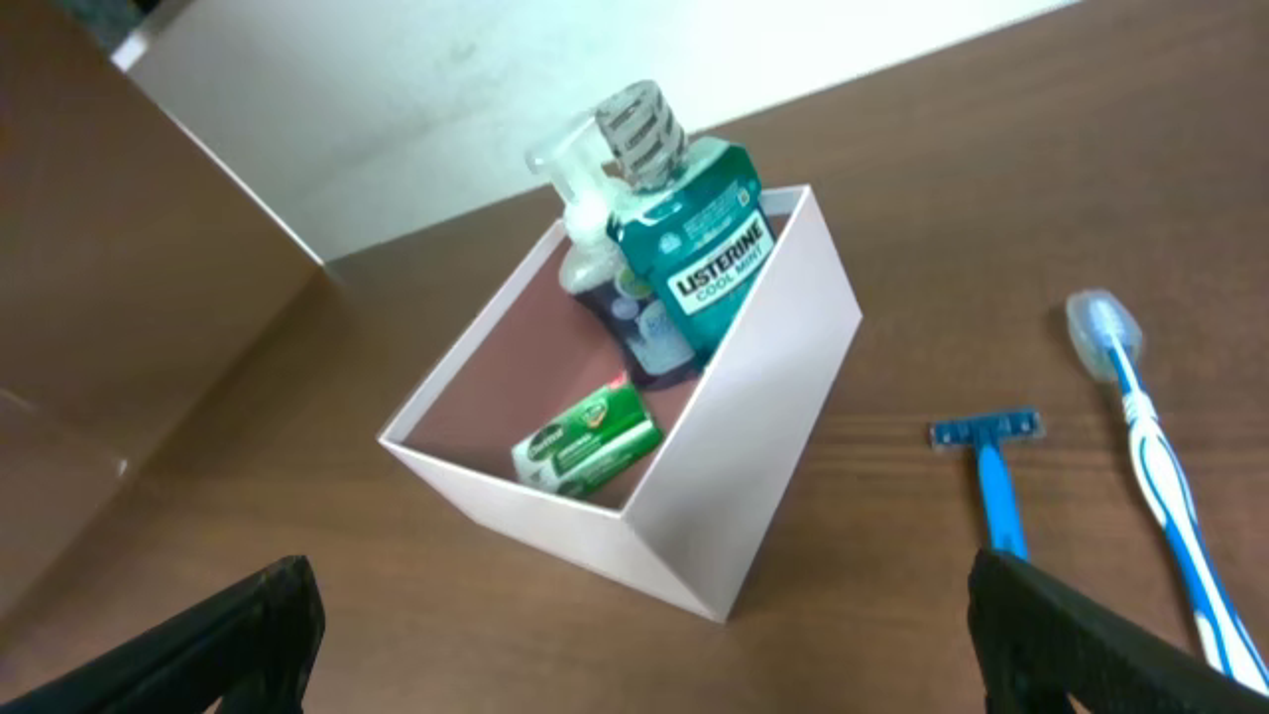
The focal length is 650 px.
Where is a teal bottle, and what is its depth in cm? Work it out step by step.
Pixel: (694, 237)
Endpoints: (625, 253), (751, 163)
Apparent size = sqrt((751 - 625)**2 + (253 - 163)**2) = 155 px
True size ~ 7.2 cm
Depth = focal length * true size / apparent size = 650 * 7.2 / 155 = 30.2 cm
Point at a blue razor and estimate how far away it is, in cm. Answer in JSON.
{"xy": [980, 433], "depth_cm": 27.3}
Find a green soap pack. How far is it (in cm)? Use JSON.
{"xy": [601, 435], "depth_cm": 37.1}
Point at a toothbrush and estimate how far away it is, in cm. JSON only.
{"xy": [1103, 328], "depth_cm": 26.5}
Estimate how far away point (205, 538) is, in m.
0.60
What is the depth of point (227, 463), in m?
0.70
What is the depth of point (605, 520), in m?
0.24
